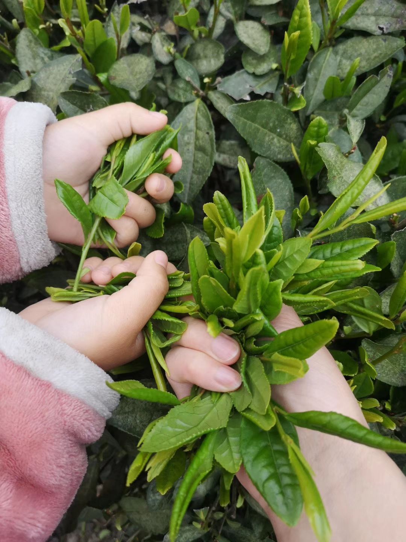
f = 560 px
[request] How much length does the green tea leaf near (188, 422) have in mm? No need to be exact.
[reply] About 49 millimetres
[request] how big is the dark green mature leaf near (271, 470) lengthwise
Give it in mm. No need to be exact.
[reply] About 52 millimetres
